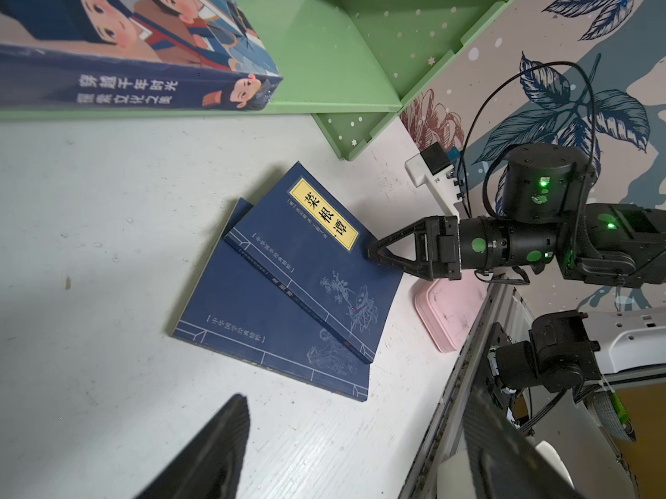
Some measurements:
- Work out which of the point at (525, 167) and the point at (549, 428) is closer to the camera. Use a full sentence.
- Comparing how far the point at (525, 167) and the point at (549, 428) are from the camera, the nearer is the point at (525, 167).
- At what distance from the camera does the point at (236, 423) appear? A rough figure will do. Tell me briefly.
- The point at (236, 423) is at a depth of 88 mm.
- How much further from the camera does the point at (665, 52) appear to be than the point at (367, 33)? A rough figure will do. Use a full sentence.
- Measured from the camera, the point at (665, 52) sits behind the point at (367, 33) by 60 mm.
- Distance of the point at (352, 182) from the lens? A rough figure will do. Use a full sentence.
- The point at (352, 182) has a depth from the camera of 454 mm.
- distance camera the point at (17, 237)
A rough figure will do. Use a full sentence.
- From the lens, the point at (17, 237) is about 197 mm away.
